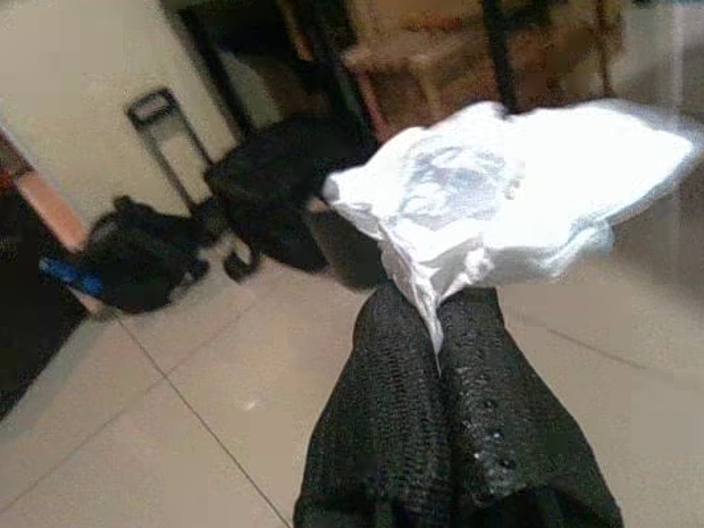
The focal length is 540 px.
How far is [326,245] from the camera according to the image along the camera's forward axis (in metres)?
1.044

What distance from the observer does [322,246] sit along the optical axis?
41.70 inches

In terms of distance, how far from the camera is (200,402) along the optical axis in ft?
3.440

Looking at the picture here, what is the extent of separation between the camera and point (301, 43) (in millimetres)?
1137

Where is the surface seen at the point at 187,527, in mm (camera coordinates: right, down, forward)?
(-265, 424, 880)

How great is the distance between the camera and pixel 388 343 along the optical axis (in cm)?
6.7

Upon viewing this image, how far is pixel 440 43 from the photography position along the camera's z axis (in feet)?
2.948

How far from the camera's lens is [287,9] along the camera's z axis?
104.3cm

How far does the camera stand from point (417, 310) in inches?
2.92

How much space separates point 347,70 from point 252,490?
2.494 feet

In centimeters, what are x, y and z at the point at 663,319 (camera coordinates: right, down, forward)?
(50.4, 9.0, 84.2)

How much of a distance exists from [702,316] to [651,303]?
0.075 m

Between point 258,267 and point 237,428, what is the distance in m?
0.420

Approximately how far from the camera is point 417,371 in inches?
2.54

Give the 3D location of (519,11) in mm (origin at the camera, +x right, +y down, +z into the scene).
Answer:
(268, -405, 845)

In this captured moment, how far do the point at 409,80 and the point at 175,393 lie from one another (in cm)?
75.2

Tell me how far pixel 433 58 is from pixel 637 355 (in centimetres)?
57.3
